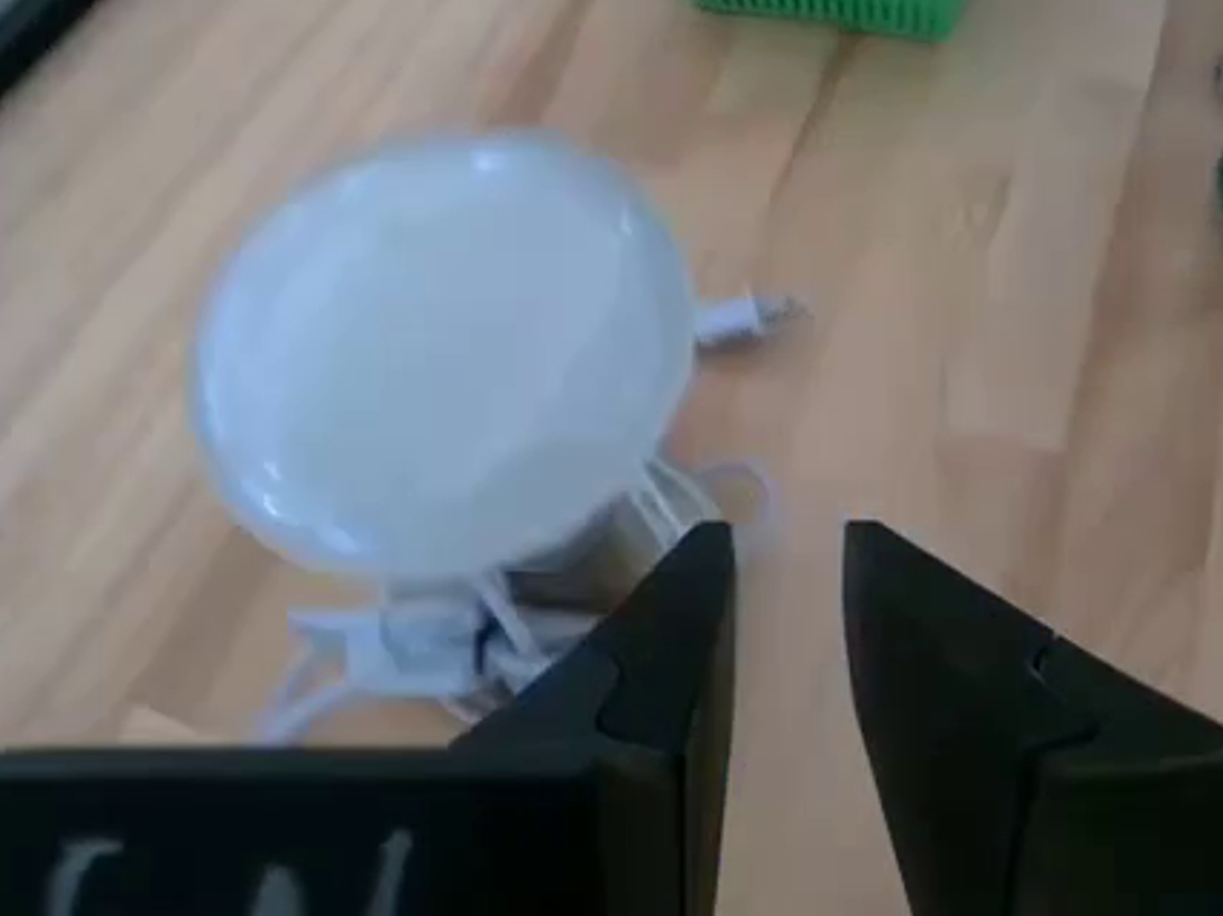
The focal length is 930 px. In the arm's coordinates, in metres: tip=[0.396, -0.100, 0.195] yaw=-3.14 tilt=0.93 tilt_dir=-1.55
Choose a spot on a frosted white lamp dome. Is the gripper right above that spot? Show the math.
Frosted white lamp dome: at (446, 357)
Where the gripper would land: (767, 835)
Gap right in the image ~ -0.055 m
Gap up in the image ~ 0.049 m
Image right, in the arm's axes = (cos(yaw), sin(yaw)) = (cos(-3.14), sin(-3.14)) = (-1.000, -0.002)
Image up, in the arm's axes = (-sin(yaw), cos(yaw)) = (0.002, -1.000)
Move = gap right * image right + gap up * image up = -0.055 * (-1.000, -0.002) + 0.049 * (0.002, -1.000) = (0.055, -0.049) m
New position = tip + move = (0.396, -0.100) + (0.055, -0.049) = (0.451, -0.149) m
Distance to move = sqrt(0.055**2 + (-0.049)**2) = 0.074 m
Lined up (within 0.02 m)? 0.074 >= 0.02, so no
